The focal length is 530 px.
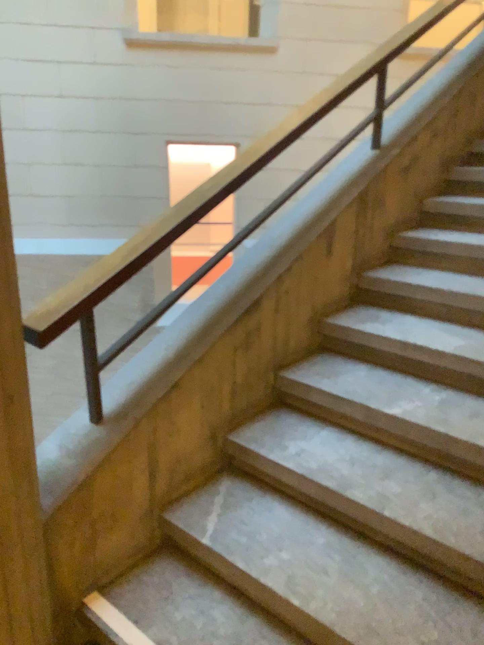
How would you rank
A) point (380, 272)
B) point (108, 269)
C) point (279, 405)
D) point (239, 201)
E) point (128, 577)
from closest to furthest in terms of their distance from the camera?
point (108, 269)
point (128, 577)
point (239, 201)
point (279, 405)
point (380, 272)

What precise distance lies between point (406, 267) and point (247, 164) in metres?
1.09

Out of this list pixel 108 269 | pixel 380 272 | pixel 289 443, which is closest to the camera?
pixel 108 269

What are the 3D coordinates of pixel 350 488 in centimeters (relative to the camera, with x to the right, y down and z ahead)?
(35, 56, 169)

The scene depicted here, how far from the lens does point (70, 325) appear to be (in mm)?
1726

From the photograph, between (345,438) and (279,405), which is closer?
(345,438)

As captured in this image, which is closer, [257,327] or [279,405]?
[257,327]

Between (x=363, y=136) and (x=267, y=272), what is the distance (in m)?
1.03

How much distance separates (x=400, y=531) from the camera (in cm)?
154

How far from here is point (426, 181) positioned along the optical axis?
295cm

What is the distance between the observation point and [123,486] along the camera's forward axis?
5.44 ft

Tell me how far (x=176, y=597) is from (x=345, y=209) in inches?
65.3

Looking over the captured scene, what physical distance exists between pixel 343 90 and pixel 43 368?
1.67 meters

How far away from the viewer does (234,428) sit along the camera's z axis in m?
2.02

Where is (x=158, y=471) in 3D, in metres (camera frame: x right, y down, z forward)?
(-0.28, 0.52, 1.76)

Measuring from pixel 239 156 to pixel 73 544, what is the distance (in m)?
1.42

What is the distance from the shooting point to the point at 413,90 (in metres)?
2.93

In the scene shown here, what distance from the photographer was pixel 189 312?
1992 millimetres

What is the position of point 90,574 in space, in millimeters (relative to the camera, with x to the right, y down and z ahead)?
(-463, 799, 1623)

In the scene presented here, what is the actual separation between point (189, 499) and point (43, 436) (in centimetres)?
55

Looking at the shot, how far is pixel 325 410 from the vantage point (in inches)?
80.4

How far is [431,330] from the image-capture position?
2.19 meters

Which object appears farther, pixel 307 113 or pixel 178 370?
pixel 307 113
